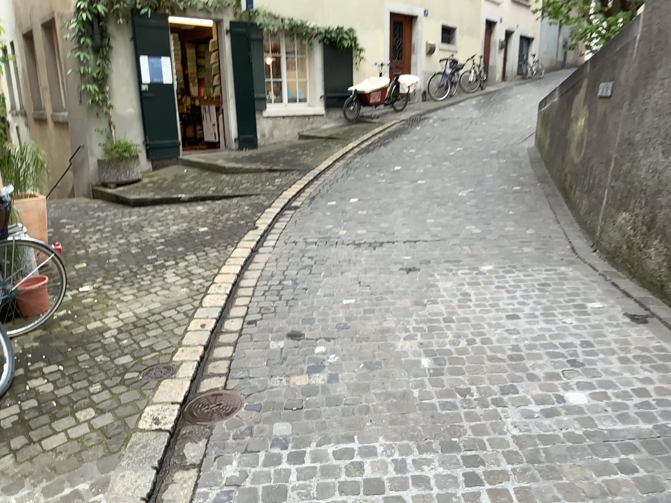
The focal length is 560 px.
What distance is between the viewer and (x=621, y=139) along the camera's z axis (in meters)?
4.20

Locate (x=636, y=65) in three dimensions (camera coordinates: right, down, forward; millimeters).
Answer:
(2228, -1352, 4047)

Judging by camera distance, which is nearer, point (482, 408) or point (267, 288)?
point (482, 408)

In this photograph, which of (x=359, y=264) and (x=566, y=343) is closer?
(x=566, y=343)

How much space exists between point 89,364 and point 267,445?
1.36 m

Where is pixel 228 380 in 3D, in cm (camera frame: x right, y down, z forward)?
(-56, 70, 307)

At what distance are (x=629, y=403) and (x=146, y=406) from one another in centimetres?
233

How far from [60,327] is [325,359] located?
1866mm

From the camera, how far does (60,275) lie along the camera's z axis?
4707 mm

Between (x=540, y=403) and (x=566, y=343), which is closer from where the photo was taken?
(x=540, y=403)

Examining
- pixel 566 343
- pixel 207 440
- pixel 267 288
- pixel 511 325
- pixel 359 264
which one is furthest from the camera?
pixel 359 264

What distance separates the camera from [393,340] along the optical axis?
3391 millimetres

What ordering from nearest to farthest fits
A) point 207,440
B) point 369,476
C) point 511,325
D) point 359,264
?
point 369,476 < point 207,440 < point 511,325 < point 359,264

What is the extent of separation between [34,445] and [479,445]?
1974 millimetres

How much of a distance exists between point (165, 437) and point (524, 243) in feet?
11.8

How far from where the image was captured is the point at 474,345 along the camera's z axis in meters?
3.26

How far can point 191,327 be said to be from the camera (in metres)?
3.61

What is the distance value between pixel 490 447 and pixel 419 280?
202 cm

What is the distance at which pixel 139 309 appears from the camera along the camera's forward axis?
3980 millimetres

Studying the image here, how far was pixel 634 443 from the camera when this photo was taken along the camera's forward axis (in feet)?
7.78

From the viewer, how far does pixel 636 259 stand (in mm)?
3898

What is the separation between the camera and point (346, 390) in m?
2.89

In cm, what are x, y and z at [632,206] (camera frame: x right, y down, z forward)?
(217, -32, 401)
